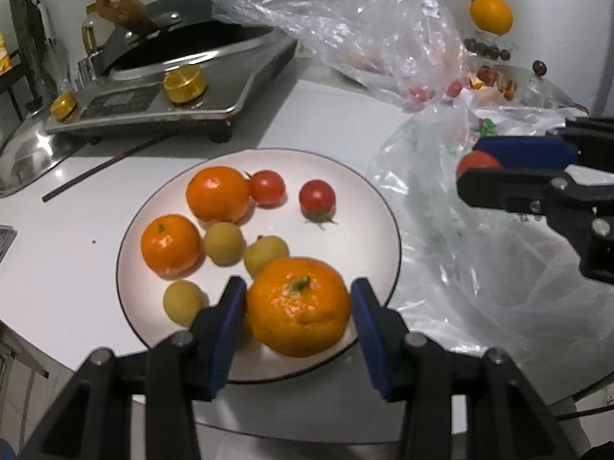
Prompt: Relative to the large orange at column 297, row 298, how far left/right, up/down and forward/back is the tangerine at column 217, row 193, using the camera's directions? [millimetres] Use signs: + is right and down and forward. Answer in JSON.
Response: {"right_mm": -51, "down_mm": -44, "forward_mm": 76}

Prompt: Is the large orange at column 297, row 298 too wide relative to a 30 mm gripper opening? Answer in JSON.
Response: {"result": true}

